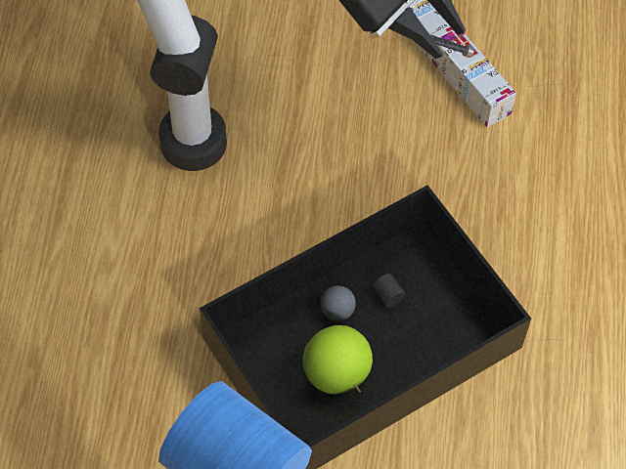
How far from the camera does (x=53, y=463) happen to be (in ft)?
5.14

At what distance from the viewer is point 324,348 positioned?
1.55 metres

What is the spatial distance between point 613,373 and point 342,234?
1.118 ft

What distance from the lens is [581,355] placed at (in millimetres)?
1637

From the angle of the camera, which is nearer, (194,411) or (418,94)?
(194,411)

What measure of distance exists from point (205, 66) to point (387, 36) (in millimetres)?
343

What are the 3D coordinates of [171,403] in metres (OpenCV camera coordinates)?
(-0.156, 0.186, 1.603)

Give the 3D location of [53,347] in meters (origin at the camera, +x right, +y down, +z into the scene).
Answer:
(-0.292, 0.127, 1.634)

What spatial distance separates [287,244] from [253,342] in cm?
13.3

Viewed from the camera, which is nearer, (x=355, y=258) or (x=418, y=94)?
(x=355, y=258)

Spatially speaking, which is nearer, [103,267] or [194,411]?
[194,411]

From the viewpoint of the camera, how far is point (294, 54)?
6.040 ft

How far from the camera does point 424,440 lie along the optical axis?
1.58m

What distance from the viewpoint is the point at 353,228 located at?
5.345ft

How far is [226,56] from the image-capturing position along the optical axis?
1.84 metres

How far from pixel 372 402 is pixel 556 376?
20.9 centimetres

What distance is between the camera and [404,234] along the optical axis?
1709mm
